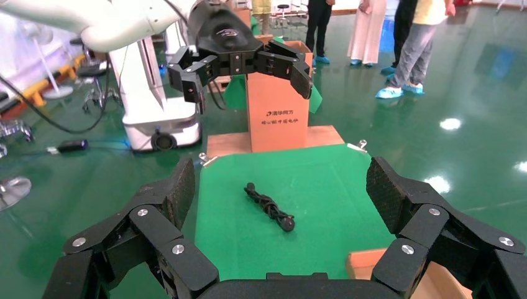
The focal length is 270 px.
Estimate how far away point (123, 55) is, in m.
1.863
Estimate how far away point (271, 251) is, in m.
0.642
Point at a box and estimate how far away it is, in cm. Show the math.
Position in the image: (277, 106)
Edges: (248, 112), (308, 110)
Apparent size = sqrt((308 - 248)^2 + (112 - 110)^2) = 60 px
Real size ≈ 40.3 cm
Depth = focal length * real size / apparent size = 270 * 40.3 / 60 = 181.3 cm
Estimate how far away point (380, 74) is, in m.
3.705
